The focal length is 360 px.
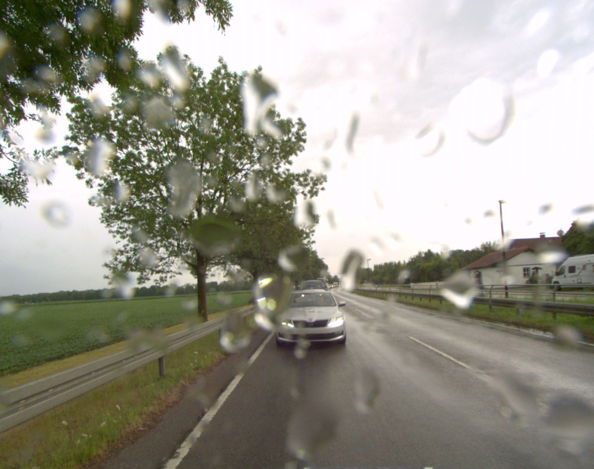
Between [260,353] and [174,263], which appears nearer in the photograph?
[260,353]

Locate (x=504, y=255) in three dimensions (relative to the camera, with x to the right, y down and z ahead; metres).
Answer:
(25.45, 2.64, 43.18)

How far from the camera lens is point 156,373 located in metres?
5.76

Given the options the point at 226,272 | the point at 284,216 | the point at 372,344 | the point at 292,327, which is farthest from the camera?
the point at 226,272

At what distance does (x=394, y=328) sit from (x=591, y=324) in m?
5.57

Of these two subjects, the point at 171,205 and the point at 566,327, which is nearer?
the point at 566,327

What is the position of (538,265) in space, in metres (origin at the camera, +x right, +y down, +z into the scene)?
(28.32, 3.68, 41.08)

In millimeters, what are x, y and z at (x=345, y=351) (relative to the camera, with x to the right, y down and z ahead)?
(1182, 2855, 8407)

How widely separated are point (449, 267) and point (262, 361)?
5181 centimetres

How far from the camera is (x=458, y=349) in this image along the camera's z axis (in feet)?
26.2

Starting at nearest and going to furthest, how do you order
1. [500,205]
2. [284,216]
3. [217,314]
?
1. [500,205]
2. [284,216]
3. [217,314]

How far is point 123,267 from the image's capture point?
21028 millimetres

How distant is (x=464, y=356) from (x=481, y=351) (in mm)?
635

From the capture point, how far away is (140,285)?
1999cm

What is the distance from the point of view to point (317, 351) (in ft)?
26.6

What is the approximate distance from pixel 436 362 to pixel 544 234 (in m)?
60.4

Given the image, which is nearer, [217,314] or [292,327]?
[292,327]

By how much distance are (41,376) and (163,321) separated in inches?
696

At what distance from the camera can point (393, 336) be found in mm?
10320

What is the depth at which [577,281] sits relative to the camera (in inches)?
1004

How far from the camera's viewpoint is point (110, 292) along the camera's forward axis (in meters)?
17.9

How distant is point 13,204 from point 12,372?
12362mm

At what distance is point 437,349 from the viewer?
8.25 m
